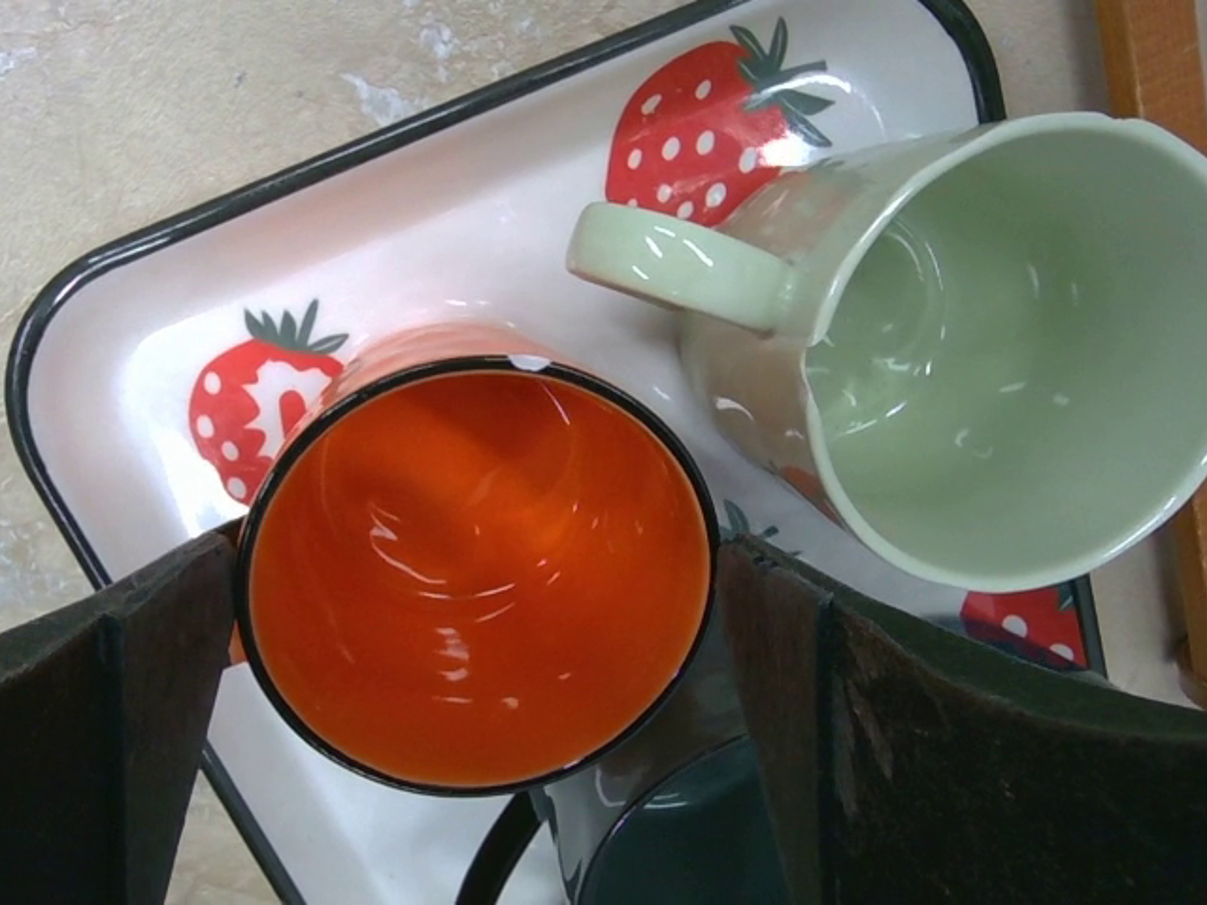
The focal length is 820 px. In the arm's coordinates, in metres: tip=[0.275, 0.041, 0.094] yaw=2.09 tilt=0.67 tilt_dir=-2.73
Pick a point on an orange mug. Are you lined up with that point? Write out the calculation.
Orange mug: at (483, 528)
Going straight down, the gripper lands at: (458, 472)
Gap right in the image ≈ 0.007 m
Gap up in the image ≈ -0.014 m
Image right, in the arm's axes = (cos(yaw), sin(yaw)) = (cos(2.09), sin(2.09)) = (-0.496, 0.868)
Image up, in the arm's axes = (-sin(yaw), cos(yaw)) = (-0.868, -0.496)
Move = gap right × image right + gap up × image up = 0.007 × (-0.496, 0.868) + (-0.014) × (-0.868, -0.496) = (0.009, 0.013) m
New position = tip + move = (0.275, 0.041) + (0.009, 0.013) = (0.284, 0.054) m
Length of the move = √(0.009² + 0.013²) = 0.016 m
Lined up (within 0.02 m)? 0.016 < 0.02, so yes
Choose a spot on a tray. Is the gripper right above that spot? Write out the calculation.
Tray: at (412, 227)
Going straight down, the gripper lands at: (458, 472)
Gap right in the image ≈ -0.010 m
Gap up in the image ≈ 0.061 m
Image right, in the arm's axes = (cos(yaw), sin(yaw)) = (cos(2.09), sin(2.09)) = (-0.496, 0.868)
Image up, in the arm's axes = (-sin(yaw), cos(yaw)) = (-0.868, -0.496)
Move = gap right × image right + gap up × image up = -0.010 × (-0.496, 0.868) + 0.061 × (-0.868, -0.496) = (-0.048, -0.039) m
New position = tip + move = (0.275, 0.041) + (-0.048, -0.039) = (0.227, 0.002) m
Length of the move = √((-0.048)² + (-0.039)²) = 0.062 m
Lined up (within 0.02 m)? 0.062 ≥ 0.02, so no
